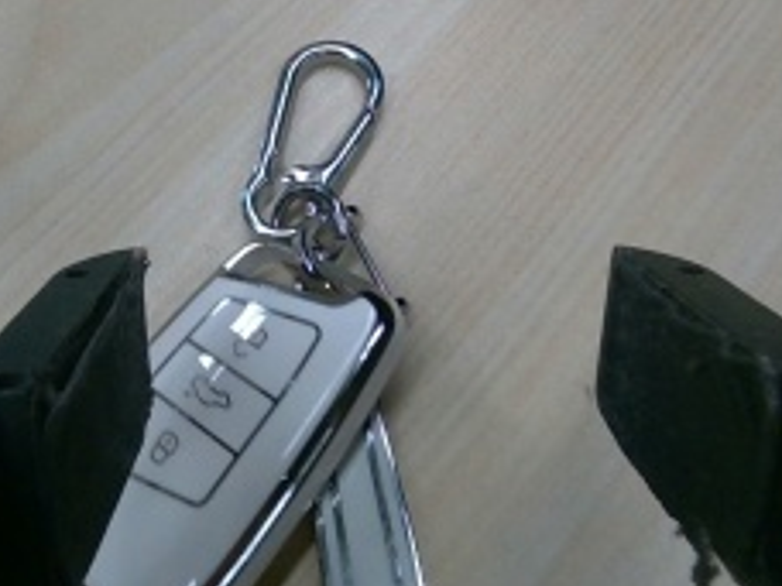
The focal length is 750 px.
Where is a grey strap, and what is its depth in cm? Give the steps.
Pixel: (372, 543)
Edges: (321, 554), (411, 532)
Size in the image = √((411 - 321)² + (554 - 532)²) = 93 px
Physical size ≈ 1.5 cm
Depth = focal length · physical size / size in the image = 750 · 1.5 / 93 = 12.1 cm
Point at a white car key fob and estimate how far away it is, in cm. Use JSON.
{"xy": [248, 464], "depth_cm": 11.6}
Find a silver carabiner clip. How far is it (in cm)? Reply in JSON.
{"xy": [324, 131], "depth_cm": 15.6}
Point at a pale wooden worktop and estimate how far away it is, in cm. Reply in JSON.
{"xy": [704, 56], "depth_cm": 16.0}
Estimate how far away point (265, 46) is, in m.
0.162
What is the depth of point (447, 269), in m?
0.148
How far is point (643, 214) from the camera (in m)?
0.151
